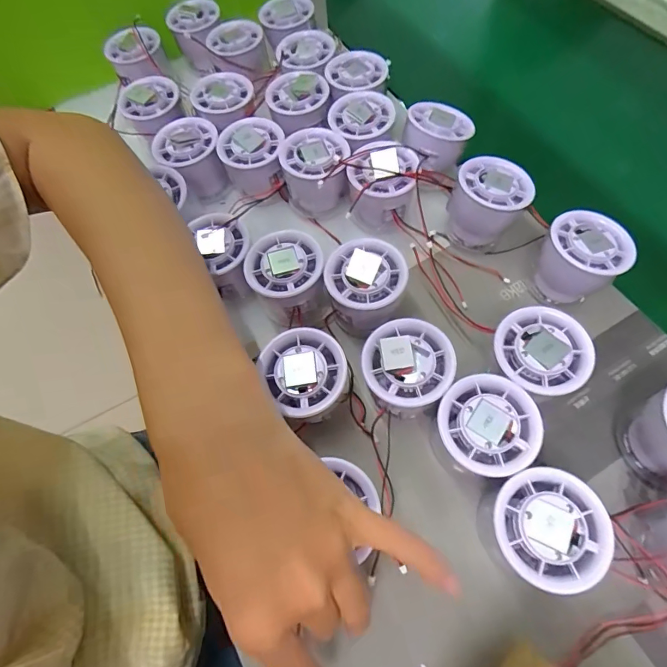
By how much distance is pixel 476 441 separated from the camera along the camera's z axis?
0.805 ft

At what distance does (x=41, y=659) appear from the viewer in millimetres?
255

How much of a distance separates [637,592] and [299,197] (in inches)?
14.09

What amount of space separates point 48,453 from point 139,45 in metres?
0.390

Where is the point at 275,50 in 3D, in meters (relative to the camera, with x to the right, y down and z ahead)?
(-0.058, -0.289, 0.427)

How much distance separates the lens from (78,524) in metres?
0.358

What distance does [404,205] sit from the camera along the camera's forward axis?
1.111 ft

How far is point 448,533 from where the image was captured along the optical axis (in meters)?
0.277

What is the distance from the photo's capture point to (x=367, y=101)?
14.48 inches

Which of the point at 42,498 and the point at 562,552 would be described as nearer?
the point at 562,552

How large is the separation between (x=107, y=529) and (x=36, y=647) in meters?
0.110

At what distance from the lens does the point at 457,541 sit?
0.273 meters

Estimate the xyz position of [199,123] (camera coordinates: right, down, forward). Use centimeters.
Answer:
(-11.8, -18.6, 37.4)

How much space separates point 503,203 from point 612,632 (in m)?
0.273

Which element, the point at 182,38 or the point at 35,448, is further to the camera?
the point at 182,38

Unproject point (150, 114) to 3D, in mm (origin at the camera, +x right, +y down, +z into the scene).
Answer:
(-168, -202, 391)

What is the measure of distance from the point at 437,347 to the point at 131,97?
13.92 inches

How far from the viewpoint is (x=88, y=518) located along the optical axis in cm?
36.3

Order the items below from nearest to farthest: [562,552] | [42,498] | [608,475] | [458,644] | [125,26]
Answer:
[562,552]
[458,644]
[608,475]
[42,498]
[125,26]

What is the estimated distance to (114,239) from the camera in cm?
22.5

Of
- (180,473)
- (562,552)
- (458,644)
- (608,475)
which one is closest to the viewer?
(180,473)

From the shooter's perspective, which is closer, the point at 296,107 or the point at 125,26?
the point at 296,107
